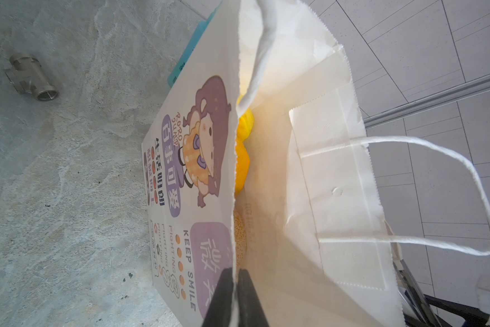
How far is the metal pipe fitting displaced sideways from the gripper fingers, in cm? Tell me briefly.
=> About 25.0 centimeters left, I think.
how far is the metal pipe fitting off the gripper line vertically in the hand cam
Report lengths in cm. Tell me briefly.
=> Looks like 7.7 centimeters up.
Report the depth value at the metal pipe fitting. Report lengths in cm. Tell me briefly.
=> Estimated at 22.9 centimeters.
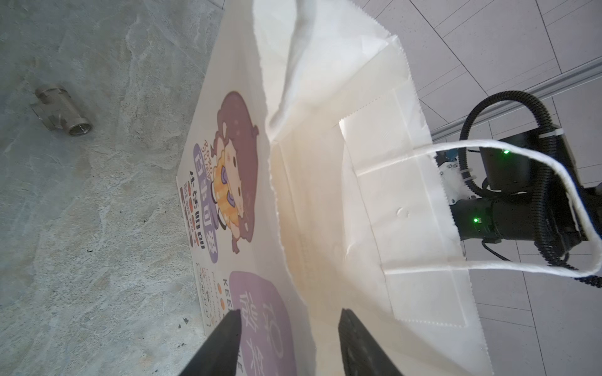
How far is the metal pipe fitting displaced sideways from the gripper fingers, in cm? Tell me briefly.
=> About 25.2 centimeters left, I think.
how far is the metal pipe fitting off the gripper line vertically in the hand cam
Report lengths in cm. Tell me briefly.
=> Looks like 6.8 centimeters up.
Report the depth value at the metal pipe fitting. Report lengths in cm. Tell me briefly.
=> Estimated at 22.6 centimeters.
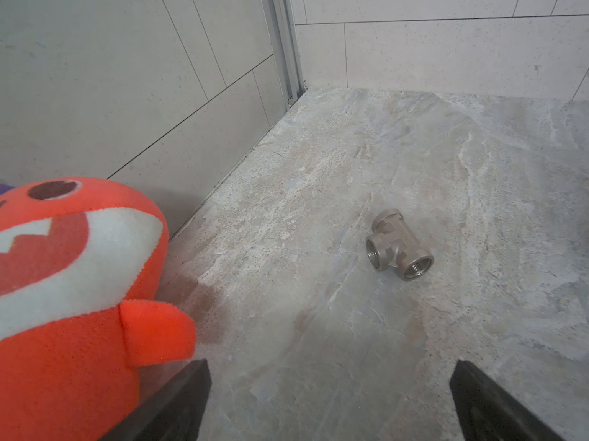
How far is the red shark toy displaced sideways from the gripper fingers, in cm? Tell me briefly.
=> About 13.0 centimeters left, I think.
how far is the red shark toy off the gripper line vertically in the hand cam
Report lengths in cm. Tell me briefly.
=> Looks like 2.3 centimeters up.
Report the depth value at the red shark toy. Report lengths in cm. Tell me briefly.
=> Estimated at 12.9 centimeters.
